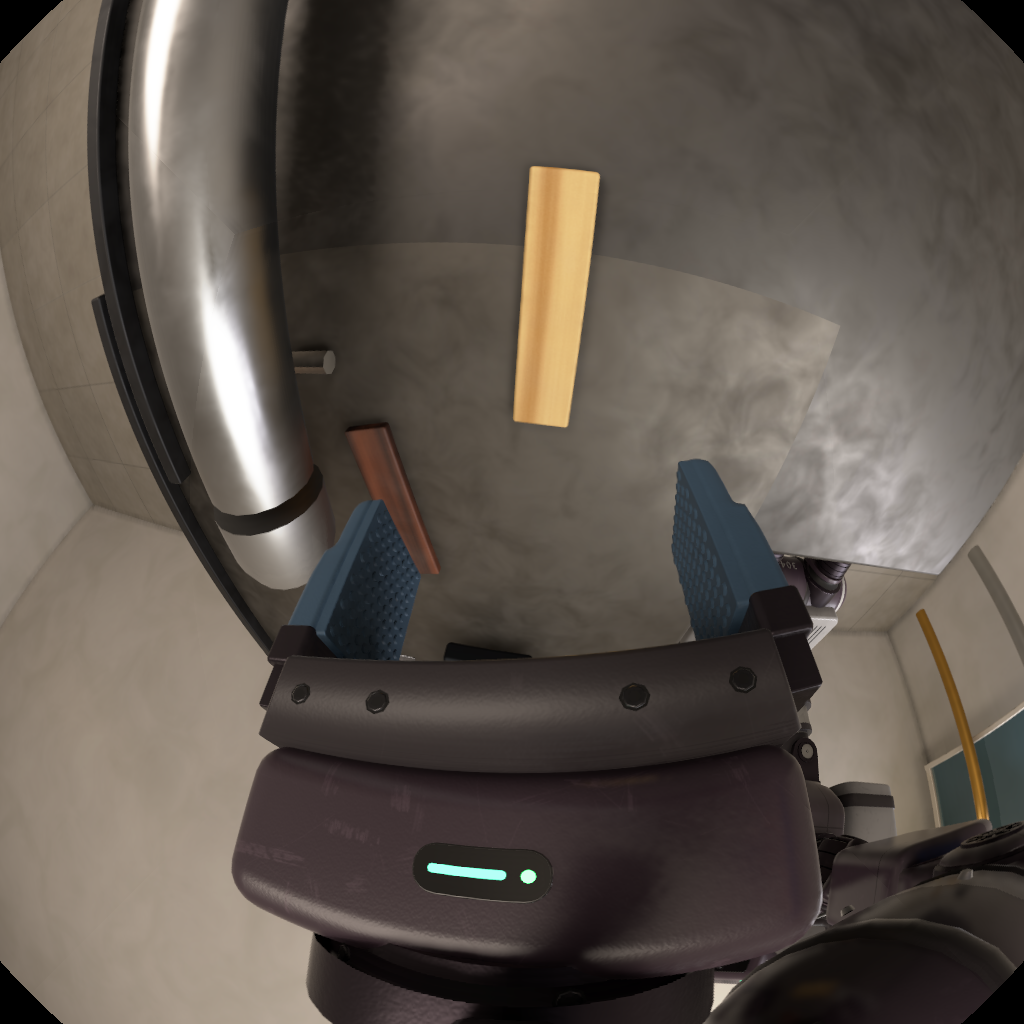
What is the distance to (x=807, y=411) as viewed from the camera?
31.5cm

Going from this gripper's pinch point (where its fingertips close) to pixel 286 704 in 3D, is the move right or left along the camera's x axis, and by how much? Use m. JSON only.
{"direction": "left", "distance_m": 0.051}

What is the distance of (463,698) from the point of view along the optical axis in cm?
6.2

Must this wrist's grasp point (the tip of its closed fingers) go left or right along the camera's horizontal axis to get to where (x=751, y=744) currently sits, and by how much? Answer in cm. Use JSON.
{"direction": "right", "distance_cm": 2.8}

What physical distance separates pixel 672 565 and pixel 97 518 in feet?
11.982

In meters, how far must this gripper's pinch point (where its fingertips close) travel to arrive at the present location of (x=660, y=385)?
0.261

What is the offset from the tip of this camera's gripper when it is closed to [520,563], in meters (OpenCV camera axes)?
(0.004, 0.060, 0.377)

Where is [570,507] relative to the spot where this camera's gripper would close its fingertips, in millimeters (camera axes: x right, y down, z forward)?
(56, -9, 306)

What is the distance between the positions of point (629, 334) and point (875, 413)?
27.9cm

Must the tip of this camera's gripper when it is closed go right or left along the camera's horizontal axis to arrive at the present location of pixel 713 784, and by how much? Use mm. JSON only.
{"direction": "right", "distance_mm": 20}

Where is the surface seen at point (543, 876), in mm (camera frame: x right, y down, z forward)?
(4, 46, 37)

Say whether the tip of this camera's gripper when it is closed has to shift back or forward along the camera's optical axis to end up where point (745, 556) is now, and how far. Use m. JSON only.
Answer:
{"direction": "back", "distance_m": 0.052}

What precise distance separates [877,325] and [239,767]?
202.7cm

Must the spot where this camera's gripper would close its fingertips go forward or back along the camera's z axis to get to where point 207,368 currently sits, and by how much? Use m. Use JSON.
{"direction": "forward", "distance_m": 0.081}

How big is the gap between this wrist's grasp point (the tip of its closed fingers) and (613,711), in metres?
0.080

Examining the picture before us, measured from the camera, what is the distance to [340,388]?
0.375m

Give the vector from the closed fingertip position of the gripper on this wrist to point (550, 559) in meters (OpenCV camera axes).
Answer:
(0.040, 0.053, 0.365)

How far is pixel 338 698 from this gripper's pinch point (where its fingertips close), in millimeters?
82

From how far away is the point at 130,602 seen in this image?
156.2 cm

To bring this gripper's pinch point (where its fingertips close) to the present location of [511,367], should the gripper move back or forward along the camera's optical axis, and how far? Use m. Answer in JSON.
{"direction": "forward", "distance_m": 0.211}
